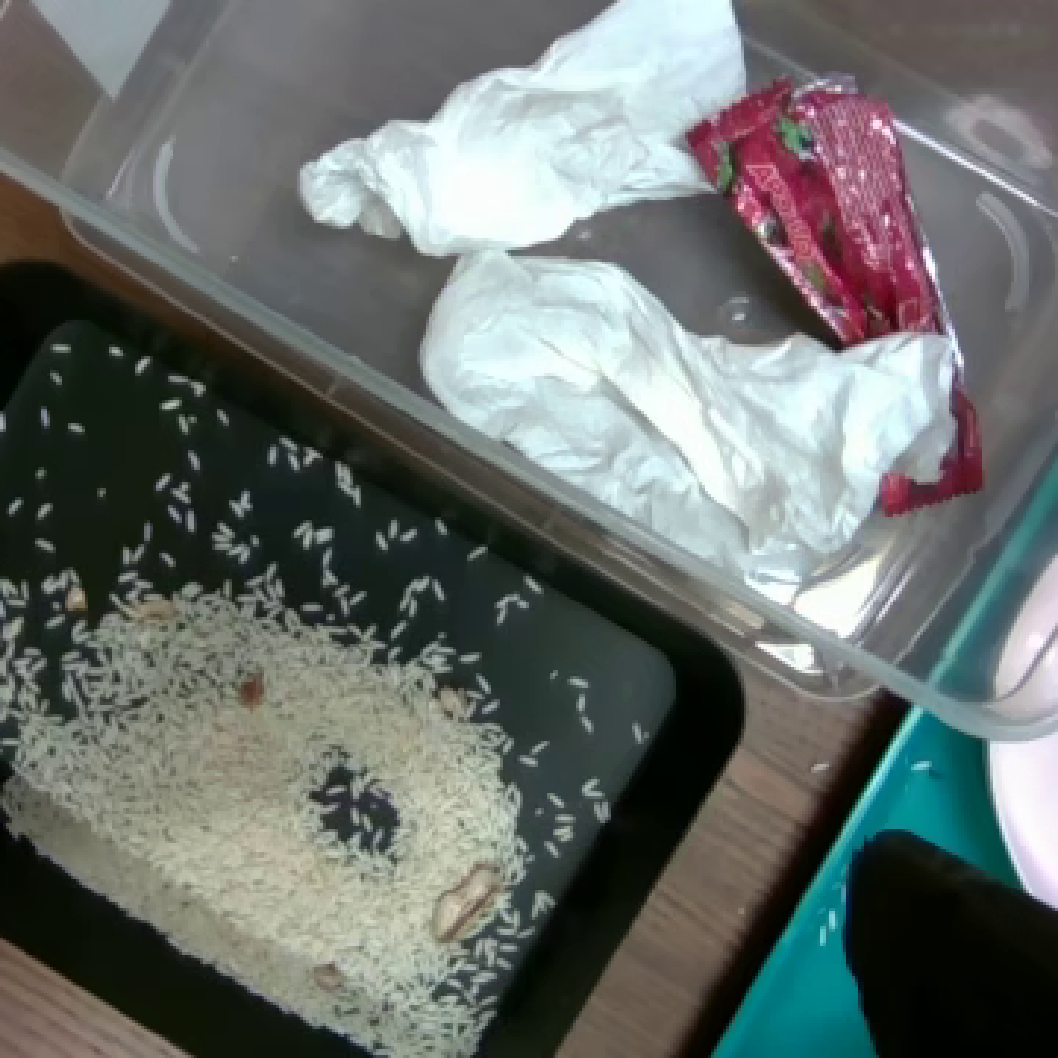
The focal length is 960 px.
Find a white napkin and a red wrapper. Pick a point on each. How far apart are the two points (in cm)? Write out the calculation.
White napkin: at (548, 145), depth ~ 29.0 cm
Red wrapper: at (800, 151), depth ~ 28.1 cm
Gap across the image ~ 7.4 cm
Depth gap = 29.0 - 28.1 = 0.9 cm
Distance = sqrt(gap across the image**2 + depth gap**2) = sqrt(7.4**2 + 0.9**2) = 7.5 cm
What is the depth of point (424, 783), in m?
0.319
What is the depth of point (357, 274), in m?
0.321
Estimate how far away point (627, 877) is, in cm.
30.2
